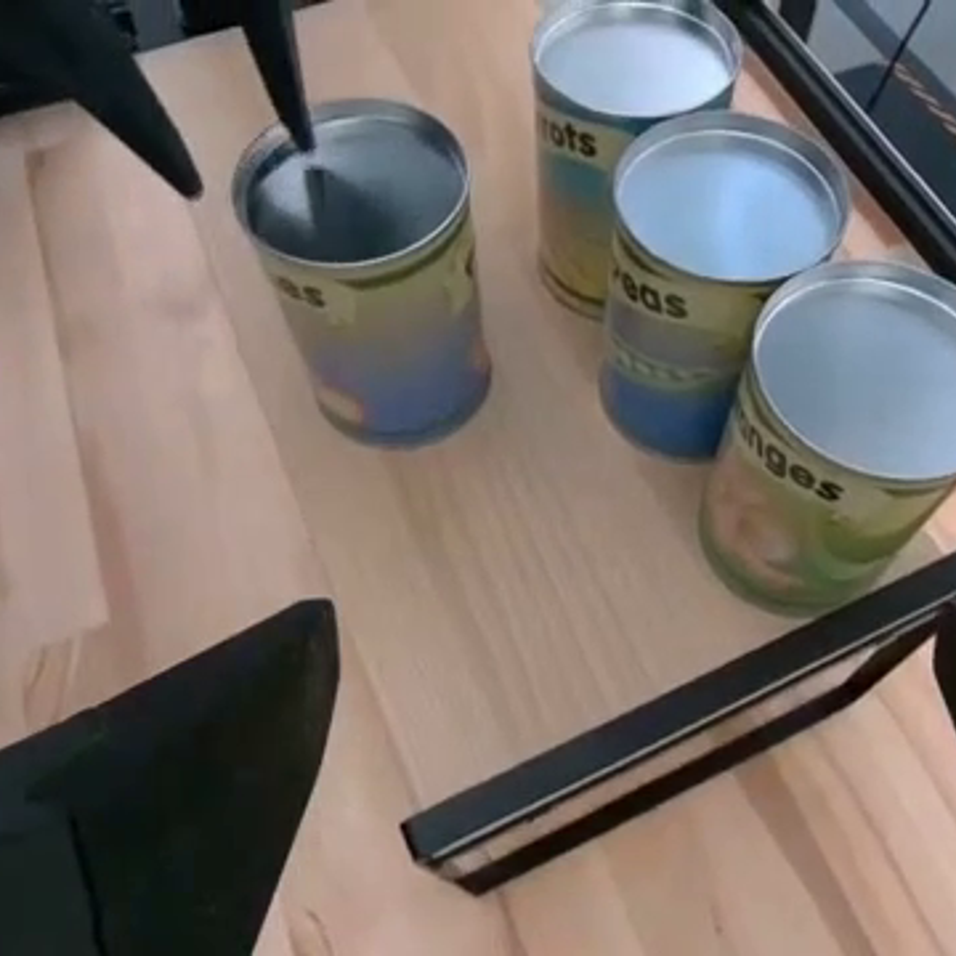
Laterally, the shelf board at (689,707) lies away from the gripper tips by 2.3 cm right.
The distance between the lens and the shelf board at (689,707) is 24.3 cm.
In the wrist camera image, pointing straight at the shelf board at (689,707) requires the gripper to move down.
